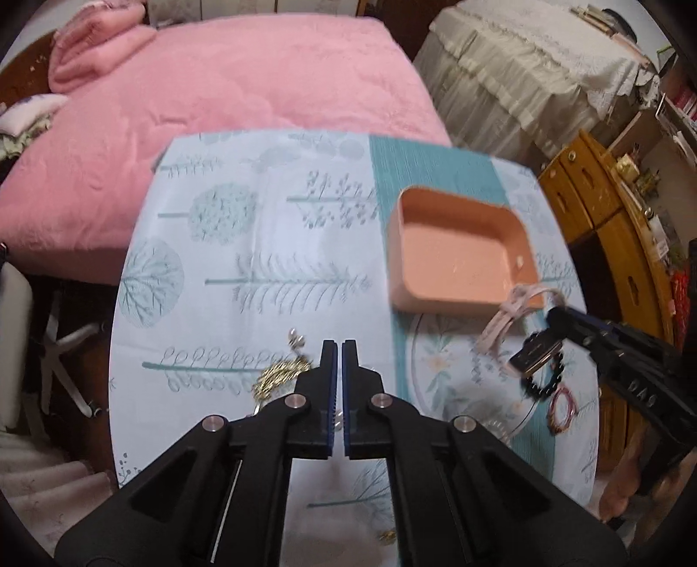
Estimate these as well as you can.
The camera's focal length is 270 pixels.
How far is the point at (370, 436) from where the picture was taken? (in millimetres) No need to be exact. 70 mm
What's the length of the vector from the point at (132, 298) to the point at (513, 338)? (in millimetres) No need to be exact. 432 mm
Distance of the point at (433, 153) relative to the point at (370, 436)? (in millimetres) No need to be exact. 414 mm
